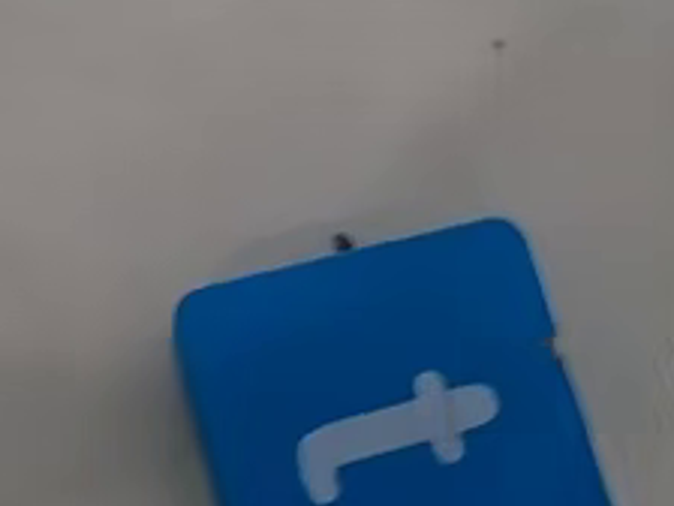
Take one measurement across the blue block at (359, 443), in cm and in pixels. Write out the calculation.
Actual size ≈ 3.1 cm
Endpoints: (216, 488), (567, 380)
Apparent size = sqrt((567 - 216)^2 + (488 - 380)^2) = 367 px
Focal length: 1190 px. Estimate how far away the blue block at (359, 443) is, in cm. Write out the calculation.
Distance = focal length * actual size / apparent size = 1190 * 3.1 / 367 = 10.1 cm
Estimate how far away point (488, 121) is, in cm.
12.2
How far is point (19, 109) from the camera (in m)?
0.118
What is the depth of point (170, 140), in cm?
11.8
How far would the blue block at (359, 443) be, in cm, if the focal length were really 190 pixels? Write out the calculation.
Distance = focal length * actual size / apparent size = 190 * 3.1 / 367 = 1.6 cm
